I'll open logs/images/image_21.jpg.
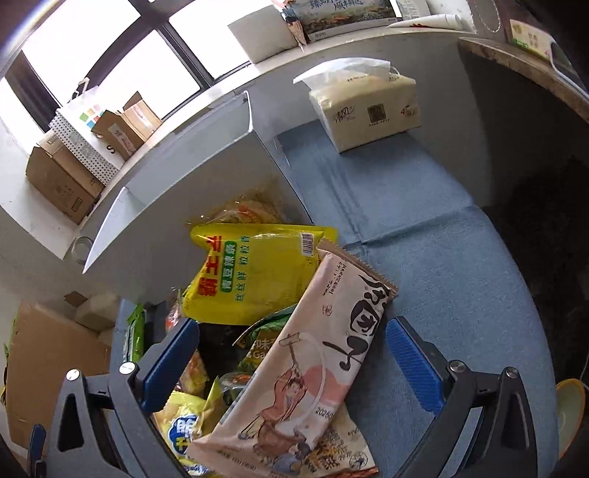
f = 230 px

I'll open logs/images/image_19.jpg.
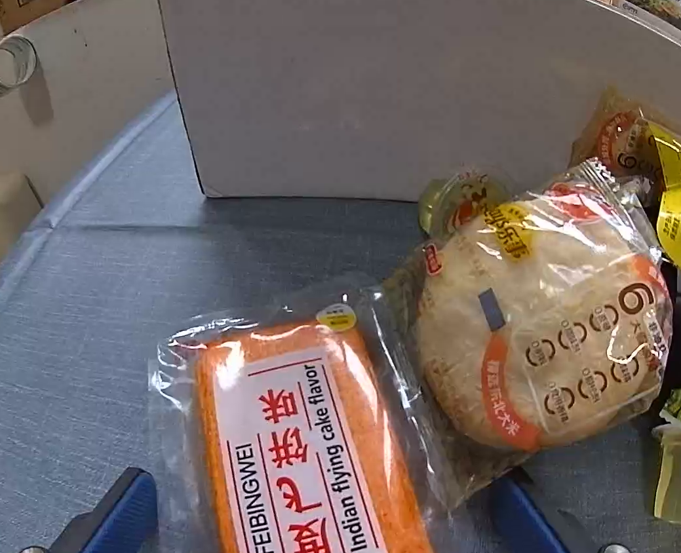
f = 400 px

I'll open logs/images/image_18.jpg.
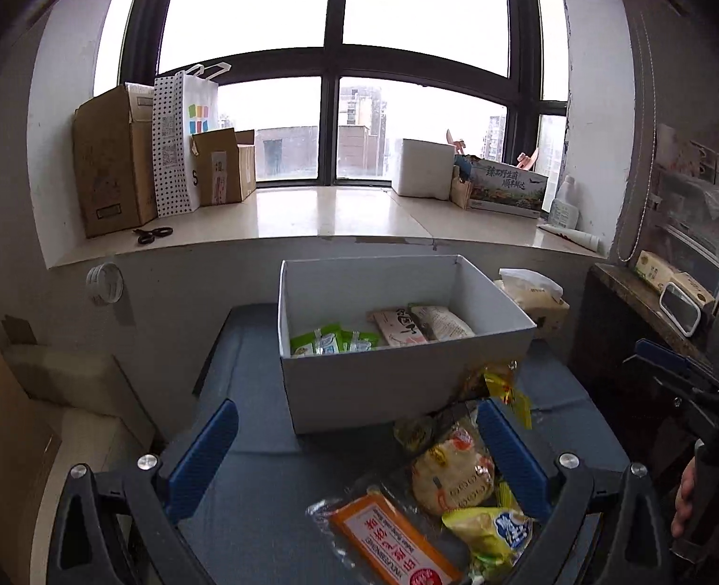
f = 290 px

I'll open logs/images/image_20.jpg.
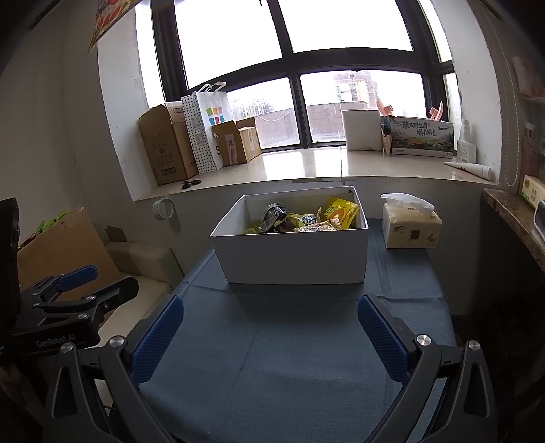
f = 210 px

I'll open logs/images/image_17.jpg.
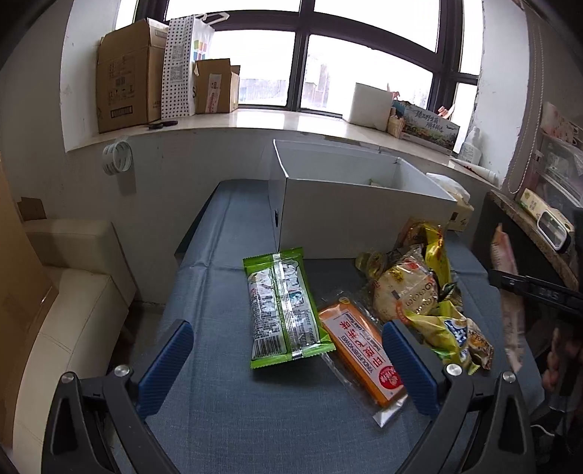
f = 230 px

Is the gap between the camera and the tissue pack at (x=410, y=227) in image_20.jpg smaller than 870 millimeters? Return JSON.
{"estimate": true}

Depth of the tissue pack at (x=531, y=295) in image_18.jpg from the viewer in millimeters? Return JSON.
{"estimate_mm": 443}

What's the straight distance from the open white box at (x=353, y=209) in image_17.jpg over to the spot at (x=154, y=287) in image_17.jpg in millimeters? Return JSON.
{"estimate_mm": 792}

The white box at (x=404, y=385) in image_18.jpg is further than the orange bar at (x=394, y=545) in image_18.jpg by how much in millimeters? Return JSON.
{"estimate_mm": 109}

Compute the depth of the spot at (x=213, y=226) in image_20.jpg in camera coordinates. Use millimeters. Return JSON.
{"estimate_mm": 763}

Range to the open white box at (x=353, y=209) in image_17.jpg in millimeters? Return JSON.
{"estimate_mm": 287}

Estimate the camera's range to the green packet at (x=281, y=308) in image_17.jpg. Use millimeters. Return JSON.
{"estimate_mm": 227}

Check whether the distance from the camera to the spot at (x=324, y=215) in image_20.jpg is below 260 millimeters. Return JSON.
{"estimate": false}

